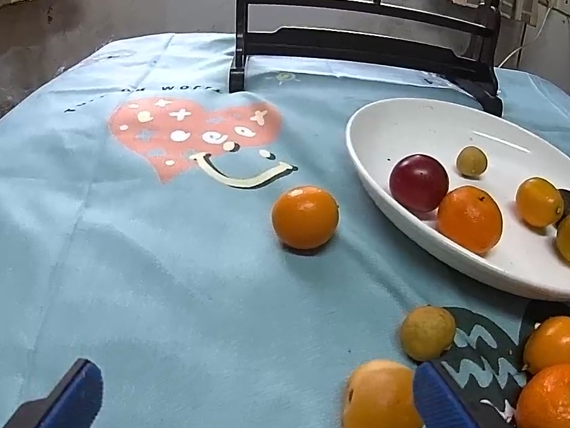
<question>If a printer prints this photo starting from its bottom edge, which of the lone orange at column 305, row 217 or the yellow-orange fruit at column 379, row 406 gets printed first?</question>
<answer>the yellow-orange fruit</answer>
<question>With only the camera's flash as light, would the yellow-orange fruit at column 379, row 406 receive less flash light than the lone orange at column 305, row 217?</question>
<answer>no</answer>
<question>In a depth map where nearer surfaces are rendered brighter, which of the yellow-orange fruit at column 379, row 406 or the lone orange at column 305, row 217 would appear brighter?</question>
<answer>the yellow-orange fruit</answer>
